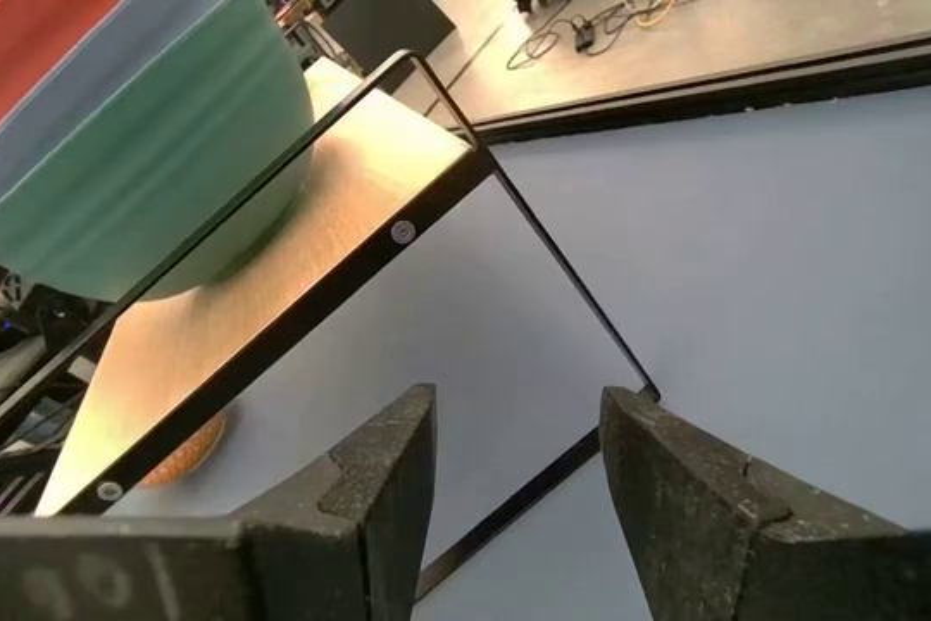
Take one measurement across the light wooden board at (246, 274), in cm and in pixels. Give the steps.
Physical size ≈ 20.6 cm
Opposite edges: (73, 426), (424, 120)
Apparent size = √((424 − 73)² + (426 − 120)²) = 466 px
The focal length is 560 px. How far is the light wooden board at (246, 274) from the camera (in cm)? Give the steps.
Distance from the camera = focal length × physical size / apparent size = 560 × 20.6 / 466 = 24.8 cm
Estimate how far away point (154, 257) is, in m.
0.200
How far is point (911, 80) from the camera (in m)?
0.304
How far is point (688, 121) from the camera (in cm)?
40.2
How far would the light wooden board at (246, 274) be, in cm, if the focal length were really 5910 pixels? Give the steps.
Distance from the camera = focal length × physical size / apparent size = 5910 × 20.6 / 466 = 261.3 cm
